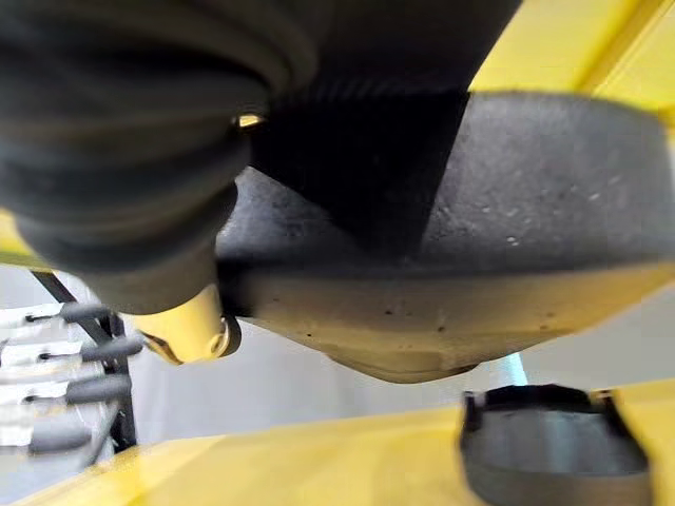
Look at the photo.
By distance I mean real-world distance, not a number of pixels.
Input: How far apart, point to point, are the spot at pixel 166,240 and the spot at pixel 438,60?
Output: Around 8 cm.
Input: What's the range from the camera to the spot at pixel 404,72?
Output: Around 9 cm.
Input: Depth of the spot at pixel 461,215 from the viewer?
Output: Around 8 cm.
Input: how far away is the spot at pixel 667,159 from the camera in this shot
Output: Around 8 cm.
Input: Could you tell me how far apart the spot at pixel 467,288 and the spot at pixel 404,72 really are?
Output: Around 6 cm.
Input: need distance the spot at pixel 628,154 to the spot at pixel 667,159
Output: Around 1 cm.
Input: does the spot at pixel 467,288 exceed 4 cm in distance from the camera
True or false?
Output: True.
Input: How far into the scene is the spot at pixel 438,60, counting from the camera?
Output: Around 8 cm.
